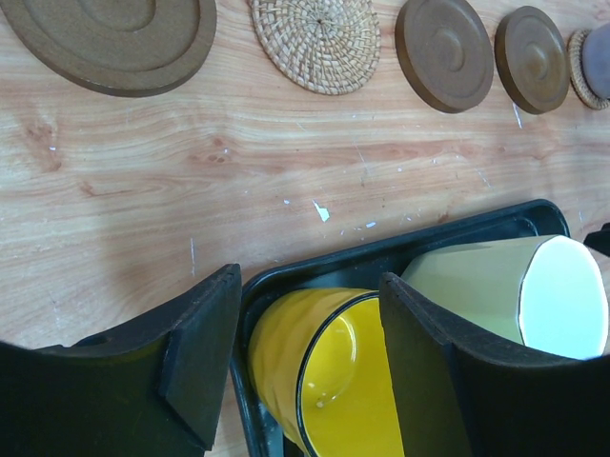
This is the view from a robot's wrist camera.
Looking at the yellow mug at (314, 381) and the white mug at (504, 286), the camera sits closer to the white mug.
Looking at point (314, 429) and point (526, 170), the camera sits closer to point (314, 429).
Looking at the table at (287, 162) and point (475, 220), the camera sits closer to the table at (287, 162).
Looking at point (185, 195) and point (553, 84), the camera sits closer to point (185, 195).
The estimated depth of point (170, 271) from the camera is 21.4cm.
